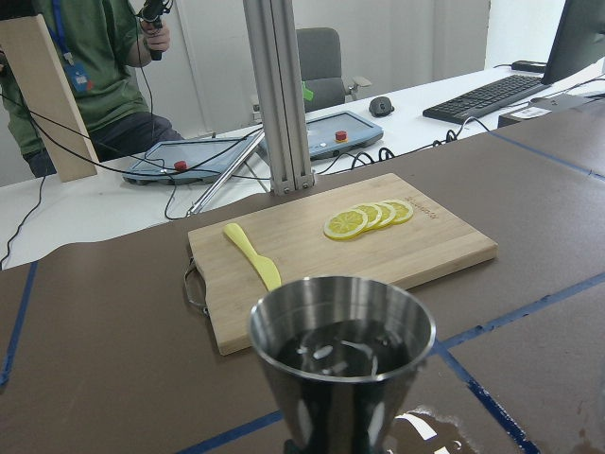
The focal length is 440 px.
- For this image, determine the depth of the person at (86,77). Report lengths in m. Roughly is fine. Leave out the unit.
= 1.36
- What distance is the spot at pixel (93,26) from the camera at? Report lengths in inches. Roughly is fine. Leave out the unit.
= 54
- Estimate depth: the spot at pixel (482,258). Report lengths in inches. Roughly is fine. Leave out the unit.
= 20
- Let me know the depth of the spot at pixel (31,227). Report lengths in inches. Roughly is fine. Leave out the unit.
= 38
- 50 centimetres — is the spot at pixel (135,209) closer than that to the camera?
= No
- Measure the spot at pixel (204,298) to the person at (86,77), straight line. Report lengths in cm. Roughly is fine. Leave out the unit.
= 116
